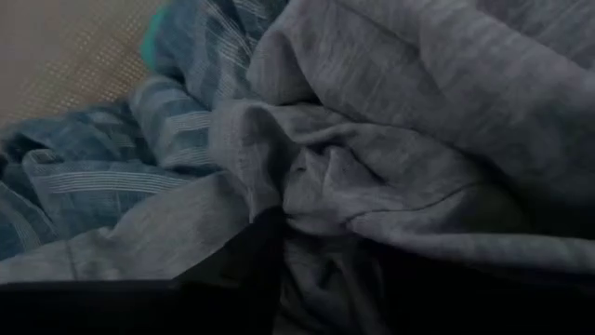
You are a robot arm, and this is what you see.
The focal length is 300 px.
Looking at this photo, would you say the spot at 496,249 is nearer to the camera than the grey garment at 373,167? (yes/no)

yes

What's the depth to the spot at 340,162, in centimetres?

8.8 cm

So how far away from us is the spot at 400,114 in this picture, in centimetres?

8.2 cm

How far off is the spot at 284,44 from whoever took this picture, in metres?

0.100 m

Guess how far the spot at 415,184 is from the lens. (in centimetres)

7.9 cm

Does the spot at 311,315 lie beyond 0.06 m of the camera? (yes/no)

yes

